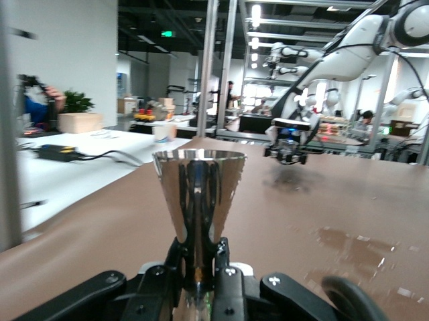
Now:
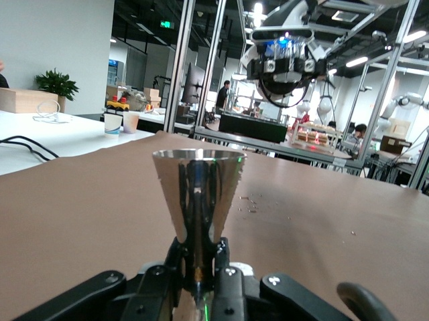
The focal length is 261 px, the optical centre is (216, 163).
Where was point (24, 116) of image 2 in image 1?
[84, 135]
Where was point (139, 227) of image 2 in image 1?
hidden
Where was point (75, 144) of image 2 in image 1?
[140, 153]
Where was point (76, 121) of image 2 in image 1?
[125, 135]
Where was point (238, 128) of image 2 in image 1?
[255, 127]
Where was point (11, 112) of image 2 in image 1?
[73, 133]
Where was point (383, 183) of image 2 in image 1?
[396, 163]
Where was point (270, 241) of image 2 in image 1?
[317, 205]
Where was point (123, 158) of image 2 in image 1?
hidden
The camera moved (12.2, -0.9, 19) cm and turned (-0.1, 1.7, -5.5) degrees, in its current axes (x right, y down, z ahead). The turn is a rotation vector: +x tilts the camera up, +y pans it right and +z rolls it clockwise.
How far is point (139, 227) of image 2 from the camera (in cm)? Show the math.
Same point in image 1: hidden, so can't triangulate
Depth by eye ≈ 39.5 cm
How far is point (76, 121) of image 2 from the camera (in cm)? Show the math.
Same point in image 1: (125, 135)
Lens distortion: small
Without the rotation = (125, 135) rotated by (0.1, -1.7, 5.5) degrees = (119, 125)
Disparity in x = 119 - 76 = 43 px
Pixels from centre = 119 - 216 = -97 px
Depth = (focal length × move right - pixels from centre × move ahead) / disparity = (261 × 12.2 - (-97) × 19) / 43 = (3184.2 - (-1843)) / 43 = 5027.2 / 43 = 116.9 cm
